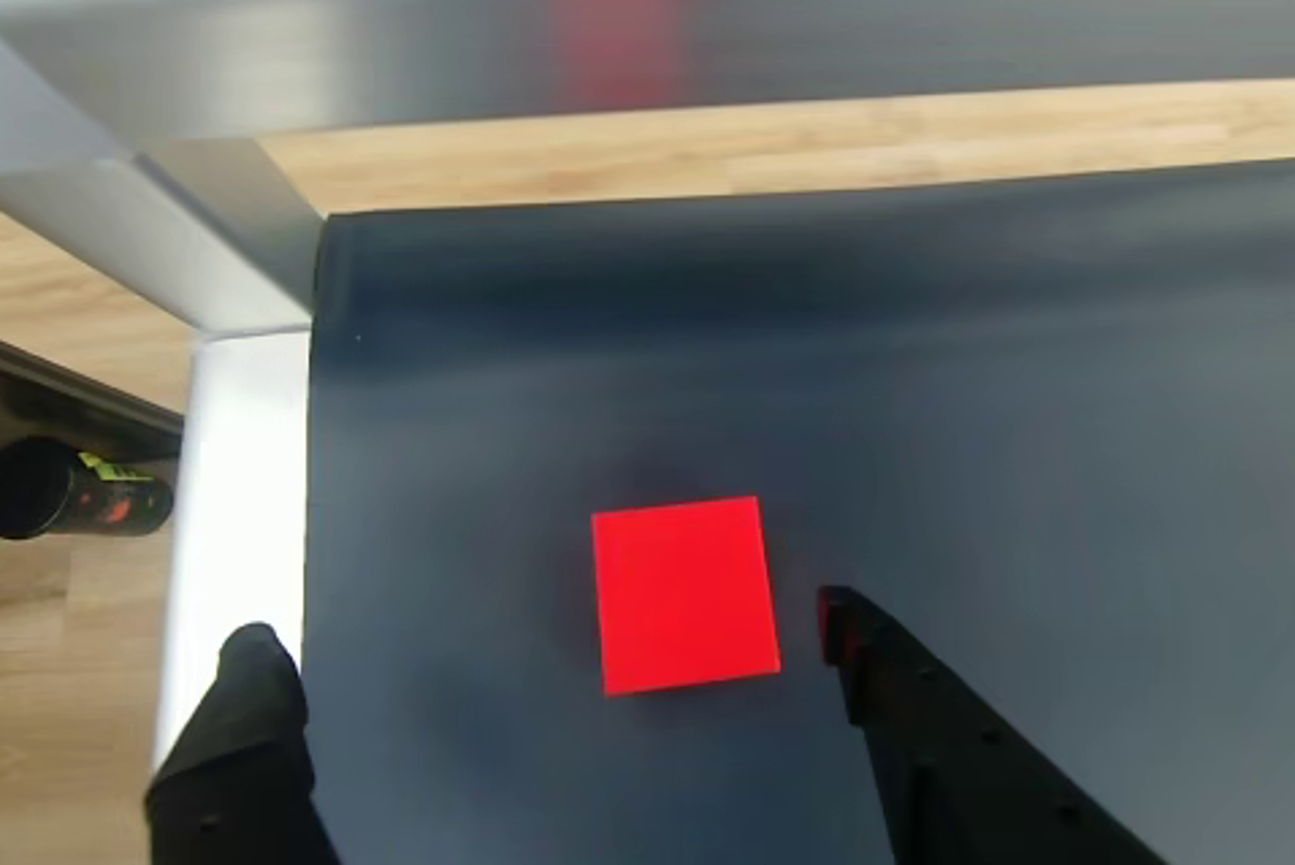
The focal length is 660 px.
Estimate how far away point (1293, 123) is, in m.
1.123
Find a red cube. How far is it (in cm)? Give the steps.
Position in the image: (686, 597)
Edge pixels: (673, 506), (693, 684)
Apparent span = sqrt((693 - 673)^2 + (684 - 506)^2) = 179 px
Actual span: about 3.0 cm
Depth = focal length * actual span / apparent span = 660 * 3.0 / 179 = 11.1 cm
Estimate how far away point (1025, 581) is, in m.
0.150
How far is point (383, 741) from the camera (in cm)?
13.2
